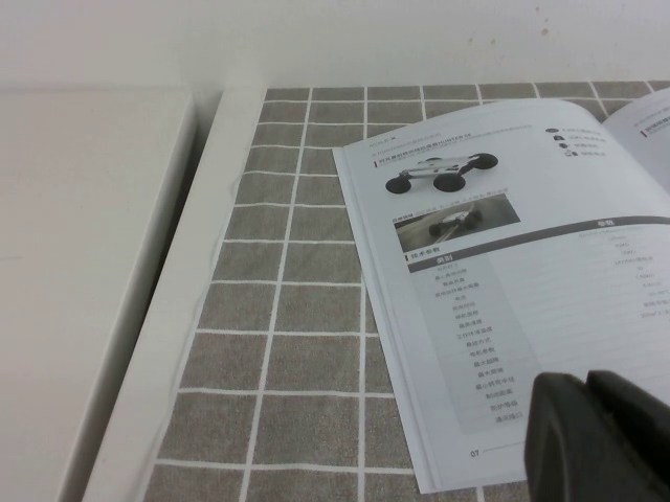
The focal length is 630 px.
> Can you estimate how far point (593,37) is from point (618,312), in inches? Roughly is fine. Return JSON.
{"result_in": 12}
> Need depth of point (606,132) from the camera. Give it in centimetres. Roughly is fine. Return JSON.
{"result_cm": 48}
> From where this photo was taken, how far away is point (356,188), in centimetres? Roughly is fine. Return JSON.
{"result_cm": 45}
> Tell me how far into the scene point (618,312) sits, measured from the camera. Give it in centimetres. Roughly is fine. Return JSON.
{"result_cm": 34}
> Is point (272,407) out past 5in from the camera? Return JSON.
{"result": true}
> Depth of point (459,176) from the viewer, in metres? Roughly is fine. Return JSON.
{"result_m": 0.44}
